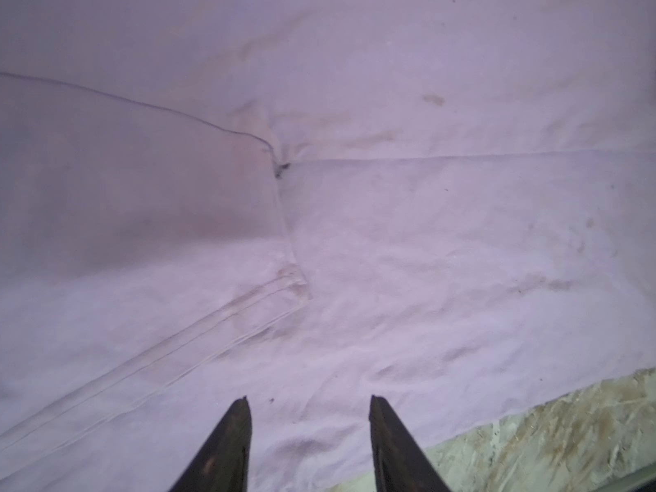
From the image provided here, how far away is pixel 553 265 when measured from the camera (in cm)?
25.0

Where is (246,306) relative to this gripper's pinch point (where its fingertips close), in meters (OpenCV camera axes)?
(-0.043, -0.021, 0.069)

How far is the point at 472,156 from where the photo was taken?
202mm

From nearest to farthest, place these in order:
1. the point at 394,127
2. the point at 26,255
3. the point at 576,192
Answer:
the point at 26,255, the point at 394,127, the point at 576,192

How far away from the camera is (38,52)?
0.375ft

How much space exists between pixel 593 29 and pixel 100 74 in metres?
0.325

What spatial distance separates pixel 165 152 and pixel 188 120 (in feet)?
0.064

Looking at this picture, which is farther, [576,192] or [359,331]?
[576,192]

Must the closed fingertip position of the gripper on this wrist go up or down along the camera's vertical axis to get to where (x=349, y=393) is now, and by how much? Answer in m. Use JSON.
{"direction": "down", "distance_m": 0.045}

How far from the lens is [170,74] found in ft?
0.434

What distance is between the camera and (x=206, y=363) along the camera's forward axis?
0.516 ft

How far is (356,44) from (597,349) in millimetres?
357

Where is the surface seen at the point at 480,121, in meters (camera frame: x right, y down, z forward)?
(0.103, -0.079, 0.200)

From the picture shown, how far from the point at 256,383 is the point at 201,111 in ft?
0.493

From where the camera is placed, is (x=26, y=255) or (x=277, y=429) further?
(x=277, y=429)

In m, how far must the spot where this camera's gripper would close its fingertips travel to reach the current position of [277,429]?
0.111

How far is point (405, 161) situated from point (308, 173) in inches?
2.59

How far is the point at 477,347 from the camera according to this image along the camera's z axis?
0.766 ft

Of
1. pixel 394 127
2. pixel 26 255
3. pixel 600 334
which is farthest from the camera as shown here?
pixel 600 334

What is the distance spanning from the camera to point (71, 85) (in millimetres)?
119

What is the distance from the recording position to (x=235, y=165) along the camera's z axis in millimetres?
148

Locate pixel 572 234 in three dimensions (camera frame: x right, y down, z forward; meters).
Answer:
(0.210, -0.009, 0.253)

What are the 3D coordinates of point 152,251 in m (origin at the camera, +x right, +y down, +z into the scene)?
(-0.093, 0.003, 0.139)

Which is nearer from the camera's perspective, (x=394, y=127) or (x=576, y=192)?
(x=394, y=127)

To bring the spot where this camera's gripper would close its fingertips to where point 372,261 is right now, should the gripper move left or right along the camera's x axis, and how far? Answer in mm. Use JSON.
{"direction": "right", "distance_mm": 36}

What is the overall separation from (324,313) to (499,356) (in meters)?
0.171

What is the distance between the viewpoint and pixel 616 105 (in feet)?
0.808
